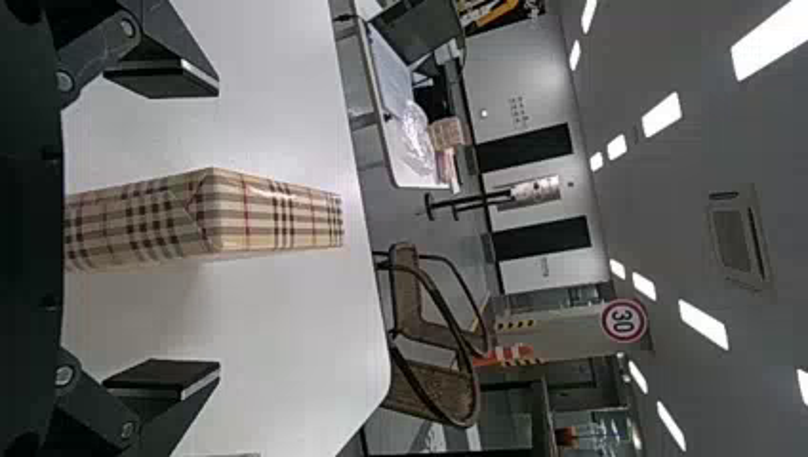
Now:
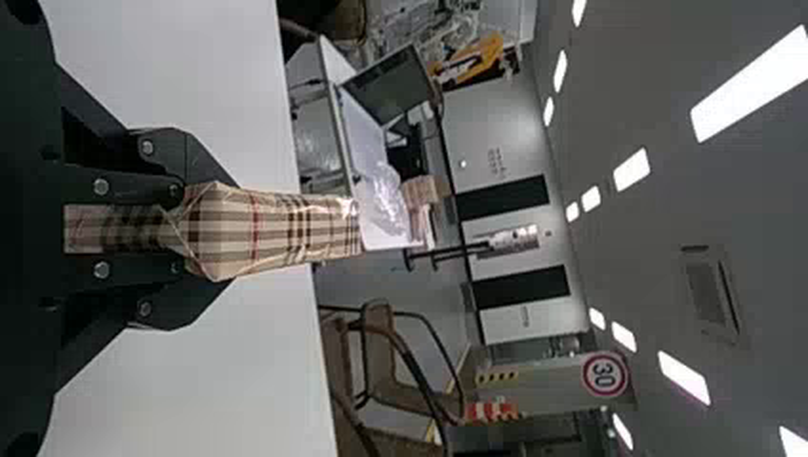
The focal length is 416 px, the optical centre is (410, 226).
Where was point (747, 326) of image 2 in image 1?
[773, 272]
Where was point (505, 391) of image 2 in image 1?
[524, 337]
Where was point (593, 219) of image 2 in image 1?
[618, 168]
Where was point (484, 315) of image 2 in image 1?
[504, 265]
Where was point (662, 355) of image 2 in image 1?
[682, 303]
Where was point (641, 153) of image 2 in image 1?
[672, 97]
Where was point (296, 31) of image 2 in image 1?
out of view
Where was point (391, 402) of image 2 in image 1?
[418, 338]
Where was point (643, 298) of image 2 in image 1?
[666, 247]
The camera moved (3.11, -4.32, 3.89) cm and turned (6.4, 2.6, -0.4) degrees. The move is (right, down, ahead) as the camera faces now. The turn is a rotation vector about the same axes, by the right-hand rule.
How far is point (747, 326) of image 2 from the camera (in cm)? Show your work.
Match in image 1: (773, 272)
Lens distortion: small
Without the rotation = (773, 272) rotated by (-6.4, -2.6, 0.4) degrees = (747, 320)
Shift in y = 320 − 326 = -6 px, too small to triangulate
Depth ≈ 314.2 cm
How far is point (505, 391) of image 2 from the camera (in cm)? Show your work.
Match in image 1: (524, 337)
Lens distortion: small
Without the rotation = (524, 337) rotated by (-6.4, -2.6, 0.4) degrees = (507, 388)
Shift in y = 388 − 391 = -3 px, too small to triangulate
Depth ≈ 765.3 cm
